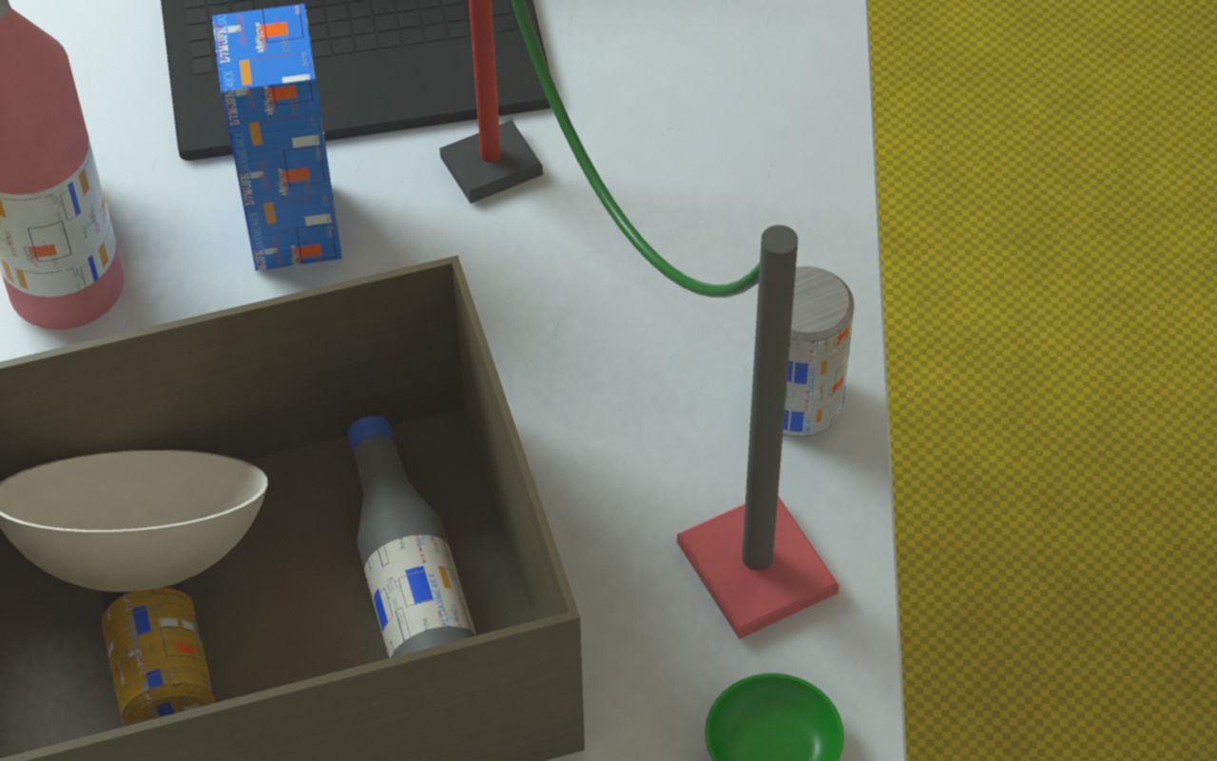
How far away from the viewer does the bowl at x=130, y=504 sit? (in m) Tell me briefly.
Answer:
1.77 m, roughly.
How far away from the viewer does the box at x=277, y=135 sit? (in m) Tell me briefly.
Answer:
1.83 m, roughly.
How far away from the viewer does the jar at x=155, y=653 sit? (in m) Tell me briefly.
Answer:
1.67 m, roughly.
